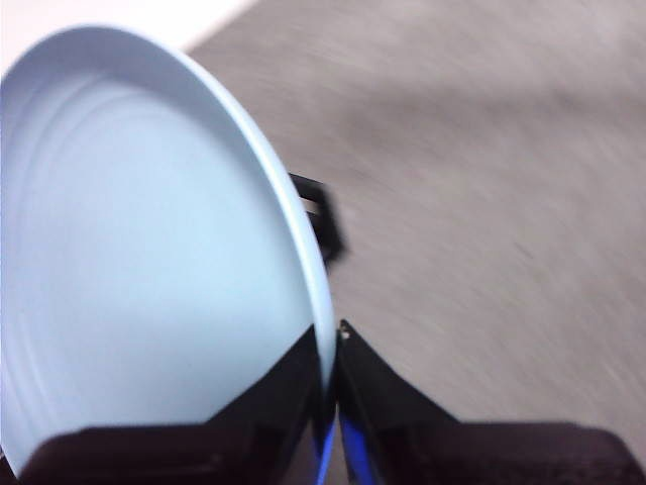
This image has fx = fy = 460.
**So which is further, the surface at [420, 366] or the surface at [133, 52]?**
the surface at [420, 366]

**Please give distance of the surface at [503, 254] from the surface at [438, 216].**
~7.2 centimeters

**Verify: the surface at [438, 216] has smaller depth from the camera than the surface at [114, 169]. (Y/N)**
N

**Please tell me the depth of the surface at [503, 254] as seen from the camera.**
~38.7 centimeters

**Checking: how far is the surface at [435, 37] from my camera right now?**
~67.7 centimeters

**What distance is the surface at [485, 266] from the camera at?**
~38.2 centimeters

**Please estimate how far the surface at [133, 52] lies from the surface at [435, 37].**
~60.8 centimeters

